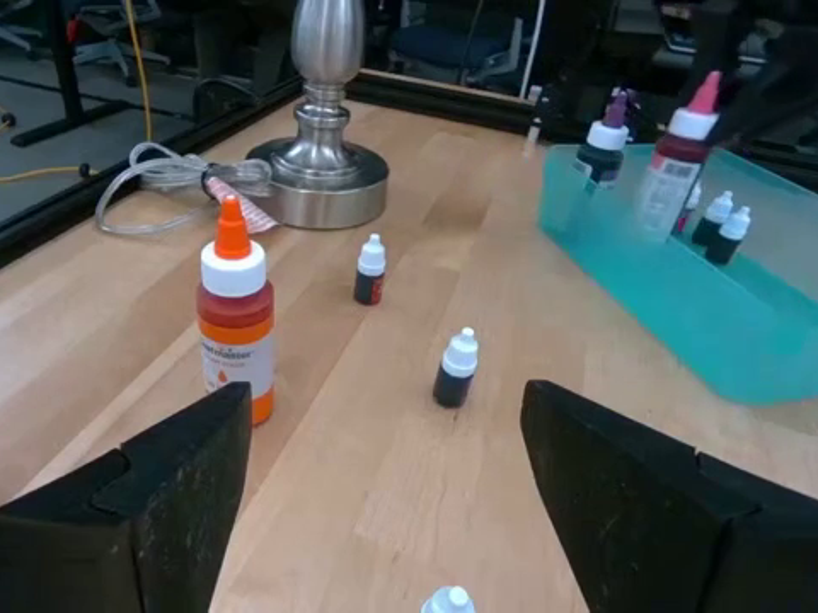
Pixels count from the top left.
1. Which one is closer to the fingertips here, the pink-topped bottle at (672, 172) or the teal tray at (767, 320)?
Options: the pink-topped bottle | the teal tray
the teal tray
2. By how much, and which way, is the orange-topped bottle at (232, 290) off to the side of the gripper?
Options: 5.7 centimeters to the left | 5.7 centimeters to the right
5.7 centimeters to the left
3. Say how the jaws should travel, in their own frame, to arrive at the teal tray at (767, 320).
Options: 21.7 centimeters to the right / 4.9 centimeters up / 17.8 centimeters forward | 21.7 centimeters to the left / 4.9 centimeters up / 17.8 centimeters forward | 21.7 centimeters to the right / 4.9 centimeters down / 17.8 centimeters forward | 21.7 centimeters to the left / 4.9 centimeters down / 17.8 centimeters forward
21.7 centimeters to the right / 4.9 centimeters down / 17.8 centimeters forward
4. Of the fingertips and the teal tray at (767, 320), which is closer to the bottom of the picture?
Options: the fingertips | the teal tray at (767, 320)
the fingertips
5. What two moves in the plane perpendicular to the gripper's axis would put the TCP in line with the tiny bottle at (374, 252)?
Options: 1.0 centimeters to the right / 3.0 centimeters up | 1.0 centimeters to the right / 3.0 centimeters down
1.0 centimeters to the right / 3.0 centimeters down
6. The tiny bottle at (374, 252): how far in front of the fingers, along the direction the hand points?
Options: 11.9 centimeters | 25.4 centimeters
25.4 centimeters
